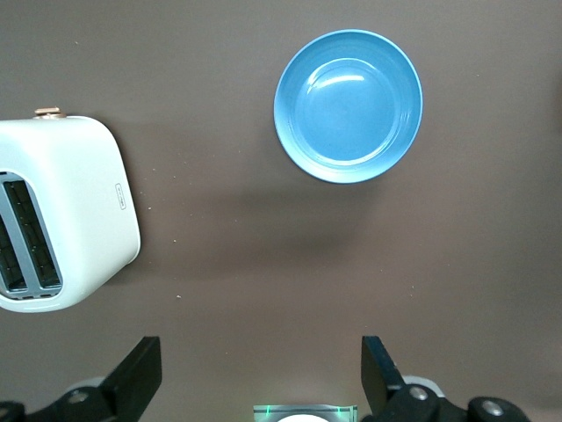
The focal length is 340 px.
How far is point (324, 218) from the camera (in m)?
0.528
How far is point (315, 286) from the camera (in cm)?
56.2
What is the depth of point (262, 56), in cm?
46.4
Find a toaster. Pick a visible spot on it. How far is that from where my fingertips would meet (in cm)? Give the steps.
Where the fingertips would meet: pixel (262, 343), depth: about 16.4 cm
Toaster: pixel (68, 224), depth: about 38.0 cm
Forward = object depth - fingertip depth = 38.0 - 16.4 = 21.6 cm
Right of the fingertips: about -23.2 cm
Down from the fingertips: about -5.1 cm
Total distance = sqrt(forward^2 + right^2 + down^2) = sqrt(21.6^2 + (-23.2)^2 + (-5.1)^2) = 32.1 cm
